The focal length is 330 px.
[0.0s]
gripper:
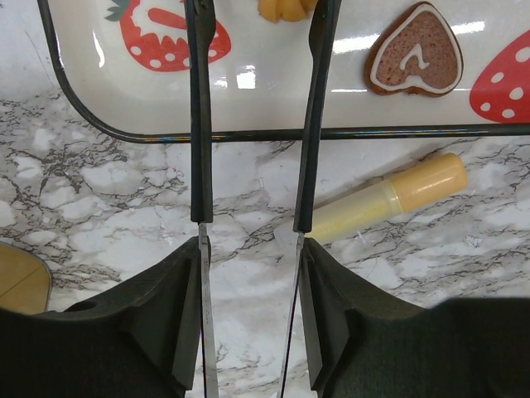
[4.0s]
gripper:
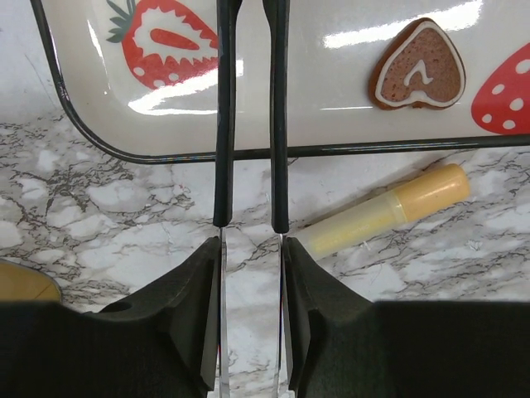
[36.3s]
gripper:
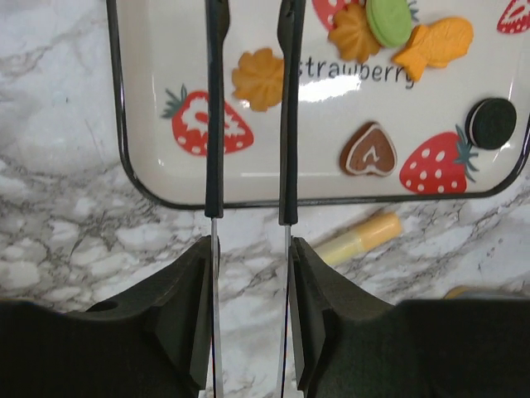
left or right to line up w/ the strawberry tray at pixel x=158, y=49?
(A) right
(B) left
B
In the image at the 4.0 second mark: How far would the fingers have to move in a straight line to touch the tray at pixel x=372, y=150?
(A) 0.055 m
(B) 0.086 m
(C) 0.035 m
B
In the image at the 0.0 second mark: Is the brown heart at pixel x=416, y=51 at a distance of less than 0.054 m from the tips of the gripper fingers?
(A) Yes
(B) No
B
